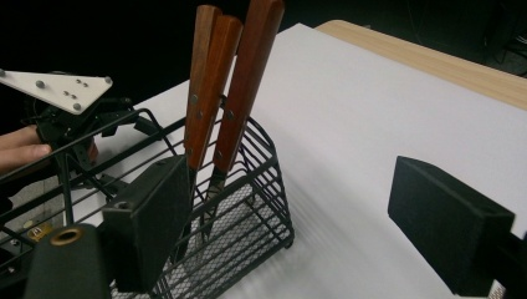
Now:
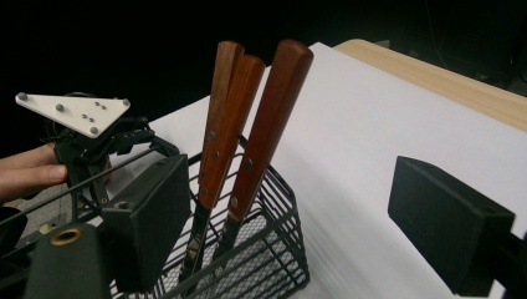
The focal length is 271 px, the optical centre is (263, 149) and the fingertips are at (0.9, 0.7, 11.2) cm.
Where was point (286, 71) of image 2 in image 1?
[259, 20]
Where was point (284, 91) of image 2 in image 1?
[258, 39]
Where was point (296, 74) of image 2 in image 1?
[269, 21]
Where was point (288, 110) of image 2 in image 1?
[265, 57]
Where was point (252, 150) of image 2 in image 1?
[233, 101]
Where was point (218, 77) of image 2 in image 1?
[198, 41]
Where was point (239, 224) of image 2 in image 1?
[223, 177]
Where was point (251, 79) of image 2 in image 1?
[229, 37]
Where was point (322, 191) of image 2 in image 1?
[306, 160]
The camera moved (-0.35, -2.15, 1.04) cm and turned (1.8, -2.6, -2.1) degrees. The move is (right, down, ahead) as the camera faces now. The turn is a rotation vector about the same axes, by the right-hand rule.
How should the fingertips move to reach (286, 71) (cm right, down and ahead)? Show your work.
Match in image 1: (259, 20)
Lens distortion: small
With the camera's turn undone = (259, 20) rotated by (-1.8, 2.6, 2.1) degrees = (276, 30)
Parallax in y = 30 - 71 = -41 px
Pixels from centre = 30 - 149 = -119 px
Depth = (focal length * move down - pixels from centre * move ahead) / parallax = (271 * (-2.15) - (-119) * 1.04) / (-41) = (-582.65 - (-123.76)) / (-41) = -458.89 / (-41) = 11.2 cm
Right of the camera = (x - centre x) * depth / focal length = (286 - 263) * 11.2 / 271 = 1.0 cm
Down from the camera = (y - centre y) * depth / focal length = (71 - 149) * 11.2 / 271 = -3.2 cm
Offset = (right, down, depth) - fingertips = (1.0, -3.2, 11.2) - (0.9, 0.7, 11.2) = (0.1, -3.9, 0.0) cm
Between the fingers? no
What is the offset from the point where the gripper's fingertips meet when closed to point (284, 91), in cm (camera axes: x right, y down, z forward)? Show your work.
Match in image 1: (258, 39)
Lens distortion: small
With the camera's turn undone = (258, 39) rotated by (-1.8, 2.6, 2.1) degrees = (274, 49)
Parallax in y = 49 - 91 = -42 px
Pixels from centre = 49 - 149 = -100 px
Depth = (focal length * move down - pixels from centre * move ahead) / parallax = (271 * (-2.15) - (-100) * 1.04) / (-42) = (-582.65 - (-104)) / (-42) = -478.65 / (-42) = 11.4 cm
Right of the camera = (x - centre x) * depth / focal length = (284 - 263) * 11.4 / 271 = 0.9 cm
Down from the camera = (y - centre y) * depth / focal length = (91 - 149) * 11.4 / 271 = -2.4 cm
Offset = (right, down, depth) - fingertips = (0.9, -2.4, 11.4) - (0.9, 0.7, 11.2) = (0.0, -3.1, 0.2) cm
Between the fingers? no
